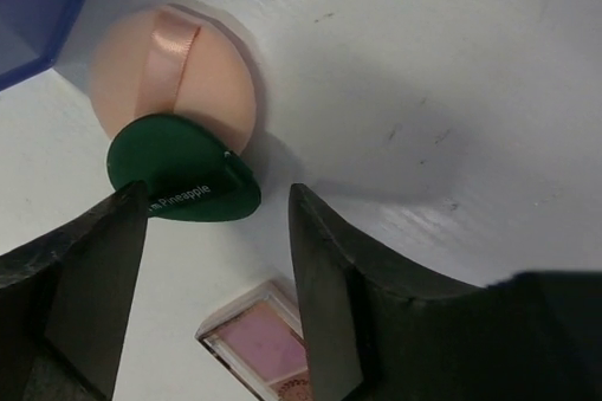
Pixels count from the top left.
If the photo were mistakenly rotated 180 degrees and then flipped left-to-right, which side of centre would the dark green compact at (182, 170) be on, left or right? Left.
Was the camera aimed too far right to have the round peach puff at (170, 71) centred? Yes.
